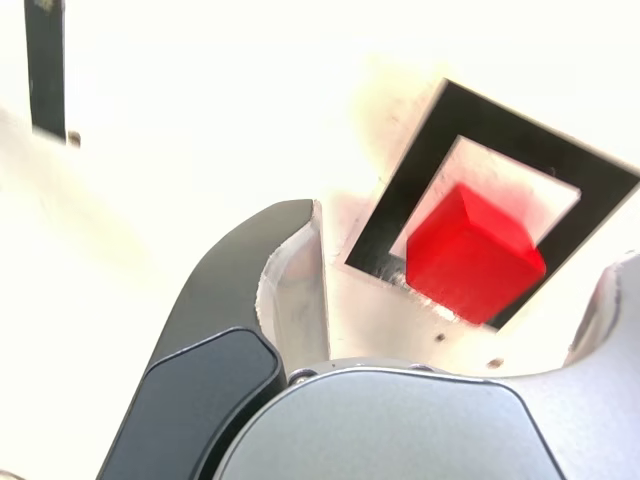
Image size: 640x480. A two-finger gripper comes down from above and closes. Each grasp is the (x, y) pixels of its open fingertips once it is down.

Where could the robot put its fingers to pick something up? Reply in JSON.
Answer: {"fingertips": [[388, 246], [550, 240]]}

